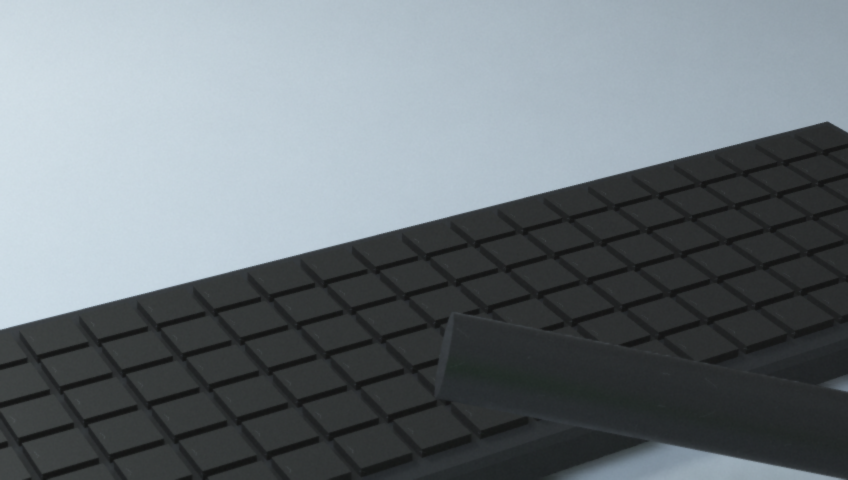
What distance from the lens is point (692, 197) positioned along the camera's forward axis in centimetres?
63.3

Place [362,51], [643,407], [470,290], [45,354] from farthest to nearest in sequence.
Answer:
[362,51], [470,290], [45,354], [643,407]

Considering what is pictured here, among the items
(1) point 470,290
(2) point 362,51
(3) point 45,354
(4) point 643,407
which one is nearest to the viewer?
(4) point 643,407

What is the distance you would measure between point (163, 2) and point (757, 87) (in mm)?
273

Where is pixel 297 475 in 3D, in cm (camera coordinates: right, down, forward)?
(-3.4, 6.3, 48.3)

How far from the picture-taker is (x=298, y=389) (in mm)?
520

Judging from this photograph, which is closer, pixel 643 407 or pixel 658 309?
pixel 643 407

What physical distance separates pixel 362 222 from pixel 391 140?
6.9 centimetres

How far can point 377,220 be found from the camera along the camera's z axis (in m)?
0.65

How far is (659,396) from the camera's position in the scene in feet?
1.45

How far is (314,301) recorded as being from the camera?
0.56 m

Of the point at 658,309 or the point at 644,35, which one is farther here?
the point at 644,35

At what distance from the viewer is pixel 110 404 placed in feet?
1.67

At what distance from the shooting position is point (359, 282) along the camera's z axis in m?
0.57

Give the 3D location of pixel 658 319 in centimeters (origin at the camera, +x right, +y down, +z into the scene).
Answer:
(7.3, 2.5, 55.9)

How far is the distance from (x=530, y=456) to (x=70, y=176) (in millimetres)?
247

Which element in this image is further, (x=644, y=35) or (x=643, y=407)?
(x=644, y=35)

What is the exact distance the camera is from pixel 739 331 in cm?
55.4

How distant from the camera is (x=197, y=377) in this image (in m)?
0.53

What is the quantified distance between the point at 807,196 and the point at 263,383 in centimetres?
22.2

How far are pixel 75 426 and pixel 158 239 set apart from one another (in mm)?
136

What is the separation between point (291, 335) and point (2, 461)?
0.327 ft

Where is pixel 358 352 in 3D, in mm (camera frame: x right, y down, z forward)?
(-20, 34, 538)
